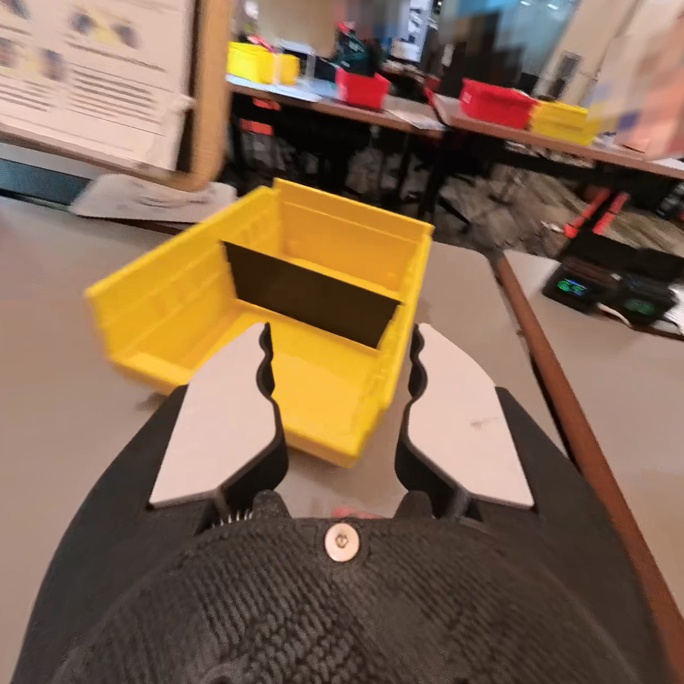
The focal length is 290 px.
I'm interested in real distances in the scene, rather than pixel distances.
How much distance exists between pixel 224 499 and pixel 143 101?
449mm

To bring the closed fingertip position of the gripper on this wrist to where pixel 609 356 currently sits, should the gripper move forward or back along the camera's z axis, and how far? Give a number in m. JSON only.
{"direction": "forward", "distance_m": 0.233}

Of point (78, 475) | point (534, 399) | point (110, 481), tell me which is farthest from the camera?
point (534, 399)

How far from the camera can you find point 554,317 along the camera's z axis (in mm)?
418

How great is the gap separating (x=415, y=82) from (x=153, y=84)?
10.173 ft

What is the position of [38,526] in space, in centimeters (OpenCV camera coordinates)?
(-19.7, 11.9, 18.6)

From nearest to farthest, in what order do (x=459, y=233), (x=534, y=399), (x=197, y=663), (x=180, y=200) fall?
(x=197, y=663), (x=534, y=399), (x=180, y=200), (x=459, y=233)

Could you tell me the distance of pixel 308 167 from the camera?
1880mm

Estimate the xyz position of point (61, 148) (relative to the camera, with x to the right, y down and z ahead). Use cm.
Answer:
(-33.2, -22.9, 33.9)

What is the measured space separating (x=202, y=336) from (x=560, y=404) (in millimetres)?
411

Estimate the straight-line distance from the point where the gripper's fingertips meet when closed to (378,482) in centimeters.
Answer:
15.9

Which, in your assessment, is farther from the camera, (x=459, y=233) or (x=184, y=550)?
(x=459, y=233)

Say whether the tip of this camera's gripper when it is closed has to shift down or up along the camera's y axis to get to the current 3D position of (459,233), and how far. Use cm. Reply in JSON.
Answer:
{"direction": "up", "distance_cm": 85.9}

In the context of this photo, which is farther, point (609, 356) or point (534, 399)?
point (609, 356)

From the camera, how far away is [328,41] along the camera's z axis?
1.189 metres

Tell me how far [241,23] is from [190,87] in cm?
191.4

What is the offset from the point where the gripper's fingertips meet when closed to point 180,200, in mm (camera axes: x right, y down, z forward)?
(-276, -233, 345)

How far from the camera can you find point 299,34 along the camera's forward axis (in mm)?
1187

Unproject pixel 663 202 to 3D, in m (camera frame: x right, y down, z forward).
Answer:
(4.175, -1.811, 3.727)

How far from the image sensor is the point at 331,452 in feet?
0.678

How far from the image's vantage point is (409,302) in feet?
0.801

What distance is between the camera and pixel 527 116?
50.42 inches

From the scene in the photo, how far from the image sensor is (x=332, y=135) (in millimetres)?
1411

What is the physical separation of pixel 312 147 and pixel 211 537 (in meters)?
1.905

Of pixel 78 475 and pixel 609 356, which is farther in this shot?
pixel 609 356

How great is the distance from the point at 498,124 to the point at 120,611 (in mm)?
1798

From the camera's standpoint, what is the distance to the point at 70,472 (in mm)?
209
